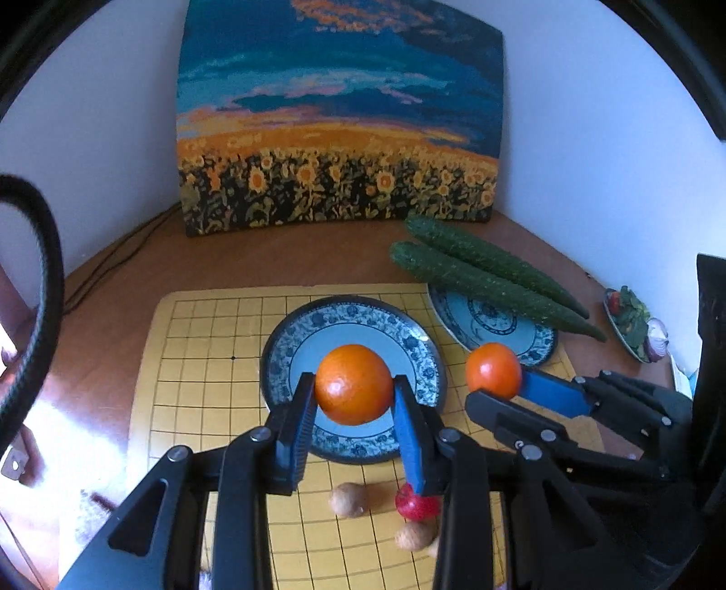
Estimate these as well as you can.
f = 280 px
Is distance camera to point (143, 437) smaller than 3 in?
No.

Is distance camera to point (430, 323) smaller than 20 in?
Yes.

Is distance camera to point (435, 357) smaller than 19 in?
Yes.

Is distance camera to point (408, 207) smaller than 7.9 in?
No.

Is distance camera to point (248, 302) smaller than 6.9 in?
No.

